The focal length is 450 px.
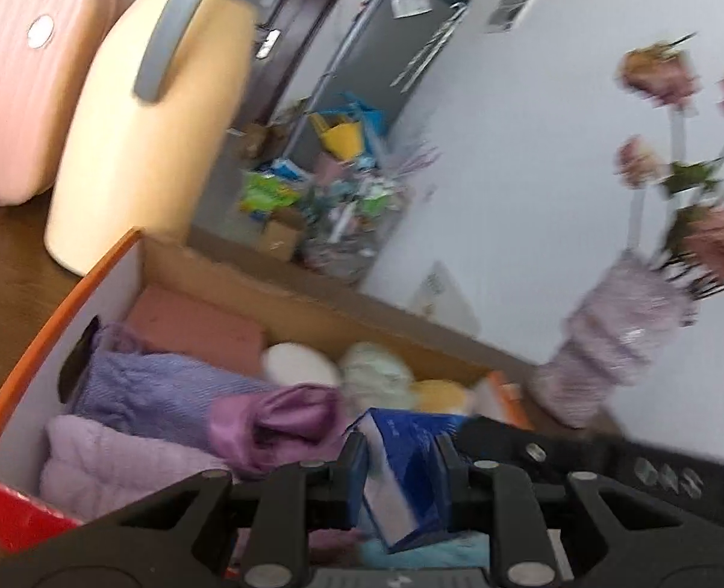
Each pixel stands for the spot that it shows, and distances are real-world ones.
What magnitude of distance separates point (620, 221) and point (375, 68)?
7.407 feet

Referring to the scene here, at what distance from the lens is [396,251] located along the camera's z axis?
1.938 m

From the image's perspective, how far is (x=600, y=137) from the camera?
3.262ft

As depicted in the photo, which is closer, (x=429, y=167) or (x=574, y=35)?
(x=574, y=35)

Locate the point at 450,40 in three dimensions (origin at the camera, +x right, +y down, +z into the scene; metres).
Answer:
(0.520, -1.621, 2.483)

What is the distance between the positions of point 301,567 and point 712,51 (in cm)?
118.3

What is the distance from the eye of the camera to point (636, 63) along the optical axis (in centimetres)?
28.1

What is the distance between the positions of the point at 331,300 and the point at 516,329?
26.90 inches

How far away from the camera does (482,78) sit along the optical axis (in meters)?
1.828

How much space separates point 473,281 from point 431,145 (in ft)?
3.300

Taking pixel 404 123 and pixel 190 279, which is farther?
pixel 404 123

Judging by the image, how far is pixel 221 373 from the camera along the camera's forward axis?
0.267m

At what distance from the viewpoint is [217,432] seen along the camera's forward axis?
0.658 ft

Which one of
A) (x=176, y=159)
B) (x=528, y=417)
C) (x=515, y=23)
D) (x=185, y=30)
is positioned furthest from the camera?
(x=515, y=23)

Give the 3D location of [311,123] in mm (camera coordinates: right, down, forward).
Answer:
(-338, -1092, 2732)

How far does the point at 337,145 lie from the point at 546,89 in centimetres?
137.7

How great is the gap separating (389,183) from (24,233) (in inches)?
69.74

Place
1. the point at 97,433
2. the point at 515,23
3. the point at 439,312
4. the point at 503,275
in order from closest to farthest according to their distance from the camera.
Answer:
the point at 97,433 < the point at 503,275 < the point at 439,312 < the point at 515,23

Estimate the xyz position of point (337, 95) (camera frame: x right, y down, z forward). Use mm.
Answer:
(-174, -1272, 2692)

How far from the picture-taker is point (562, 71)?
126.1 centimetres

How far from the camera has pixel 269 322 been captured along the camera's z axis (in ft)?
1.130

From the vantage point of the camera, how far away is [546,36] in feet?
4.720

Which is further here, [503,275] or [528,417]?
[503,275]
